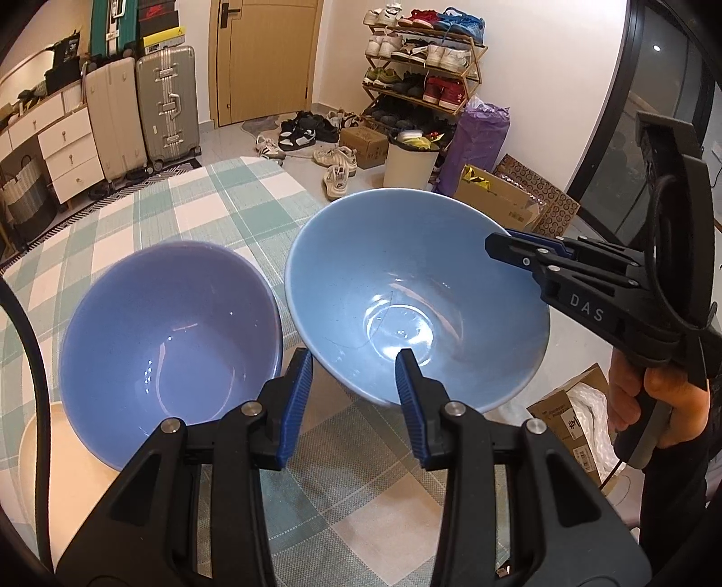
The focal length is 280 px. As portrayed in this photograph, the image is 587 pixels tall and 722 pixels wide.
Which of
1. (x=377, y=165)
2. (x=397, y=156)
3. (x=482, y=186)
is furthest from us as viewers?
(x=377, y=165)

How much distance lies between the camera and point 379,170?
2044mm

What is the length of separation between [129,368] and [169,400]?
51 mm

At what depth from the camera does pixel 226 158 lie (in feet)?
6.11

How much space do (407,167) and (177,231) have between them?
1.38m

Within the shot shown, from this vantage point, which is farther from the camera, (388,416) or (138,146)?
(138,146)

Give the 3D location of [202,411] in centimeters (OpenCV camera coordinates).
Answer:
(-13.7, 12.1, 20.3)

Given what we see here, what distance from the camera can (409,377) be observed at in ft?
0.33

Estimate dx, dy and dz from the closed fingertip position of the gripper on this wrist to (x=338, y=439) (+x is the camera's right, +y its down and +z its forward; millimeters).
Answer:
(-13, 118, 101)

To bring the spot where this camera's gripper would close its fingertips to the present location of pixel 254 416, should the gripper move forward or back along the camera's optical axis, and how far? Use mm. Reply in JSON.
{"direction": "back", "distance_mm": 54}

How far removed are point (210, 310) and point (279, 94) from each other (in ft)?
10.21

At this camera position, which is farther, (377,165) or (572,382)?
(377,165)

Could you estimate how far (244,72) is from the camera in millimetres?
2036

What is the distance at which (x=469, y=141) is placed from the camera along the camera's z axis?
140.0 cm

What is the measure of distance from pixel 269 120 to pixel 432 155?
2080 mm

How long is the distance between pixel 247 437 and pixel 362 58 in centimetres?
285.4

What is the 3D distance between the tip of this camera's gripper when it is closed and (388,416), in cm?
16.6

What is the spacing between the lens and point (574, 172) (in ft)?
4.09

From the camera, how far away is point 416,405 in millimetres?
85

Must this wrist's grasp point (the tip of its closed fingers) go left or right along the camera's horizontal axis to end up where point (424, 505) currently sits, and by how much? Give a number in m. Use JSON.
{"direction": "right", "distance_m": 0.070}

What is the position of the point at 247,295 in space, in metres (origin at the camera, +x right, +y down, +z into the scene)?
(-0.087, 0.013, 0.216)

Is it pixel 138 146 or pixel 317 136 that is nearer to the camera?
pixel 138 146

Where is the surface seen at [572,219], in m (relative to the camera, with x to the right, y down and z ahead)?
(1.432, -0.389, 1.324)

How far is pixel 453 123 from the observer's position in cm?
171.5

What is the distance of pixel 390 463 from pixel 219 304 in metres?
0.23

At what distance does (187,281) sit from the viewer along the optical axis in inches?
9.13

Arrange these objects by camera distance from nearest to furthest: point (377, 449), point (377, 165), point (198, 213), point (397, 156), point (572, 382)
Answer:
point (377, 449), point (198, 213), point (572, 382), point (397, 156), point (377, 165)
